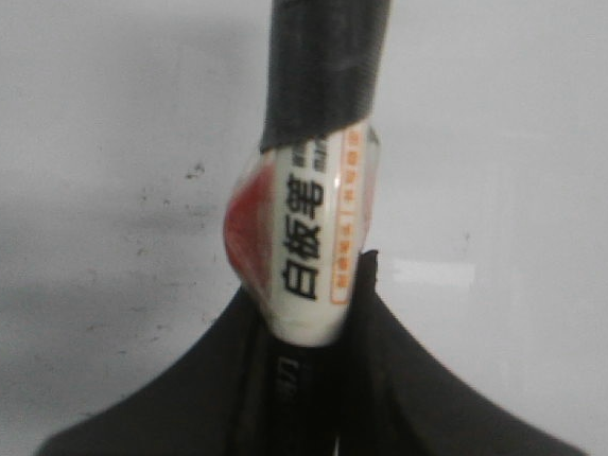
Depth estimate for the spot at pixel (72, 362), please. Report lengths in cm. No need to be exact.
That's 23 cm.

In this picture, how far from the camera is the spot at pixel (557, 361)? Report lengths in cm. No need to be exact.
Roughly 24 cm from the viewpoint.

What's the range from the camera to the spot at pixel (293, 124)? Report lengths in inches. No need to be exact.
It's 3 in away.

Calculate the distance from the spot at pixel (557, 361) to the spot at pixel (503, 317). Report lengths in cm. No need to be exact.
My estimate is 4 cm.

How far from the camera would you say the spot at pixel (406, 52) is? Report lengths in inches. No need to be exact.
6 in.

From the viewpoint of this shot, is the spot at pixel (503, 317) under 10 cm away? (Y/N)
N

